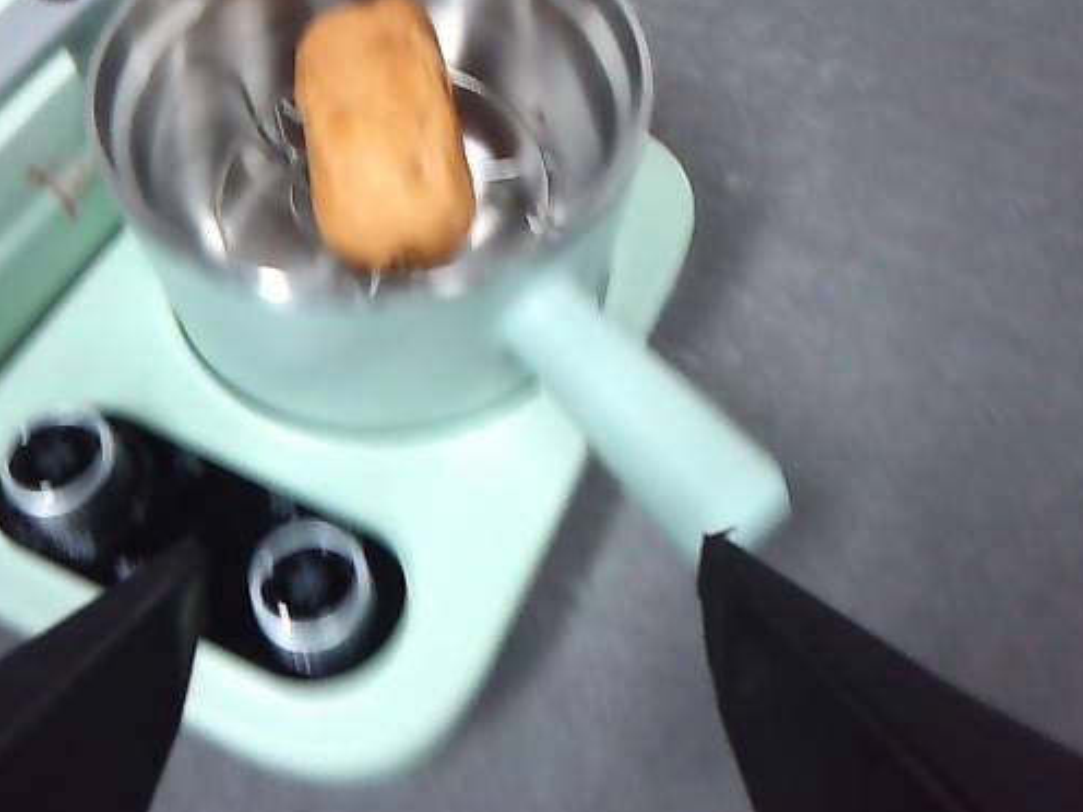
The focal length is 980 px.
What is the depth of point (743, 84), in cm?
46.4
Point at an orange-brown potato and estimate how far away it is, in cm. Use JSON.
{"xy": [381, 129], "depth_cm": 27.0}
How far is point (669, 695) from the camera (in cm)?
32.4
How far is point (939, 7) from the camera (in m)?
0.488
